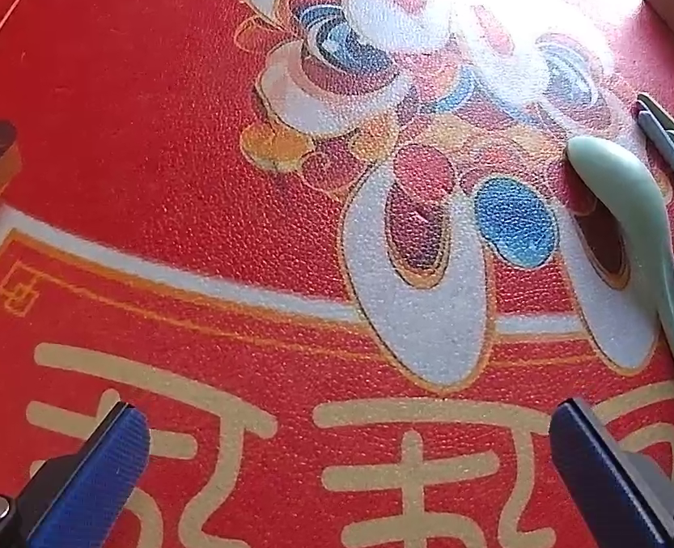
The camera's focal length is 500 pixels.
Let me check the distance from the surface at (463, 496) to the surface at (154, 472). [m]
0.085 meters
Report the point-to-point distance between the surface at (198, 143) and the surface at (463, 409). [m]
0.125 meters
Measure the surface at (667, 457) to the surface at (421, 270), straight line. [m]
0.113 meters
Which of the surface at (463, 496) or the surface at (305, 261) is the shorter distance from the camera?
The surface at (463, 496)
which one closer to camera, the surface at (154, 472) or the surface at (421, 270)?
The surface at (154, 472)
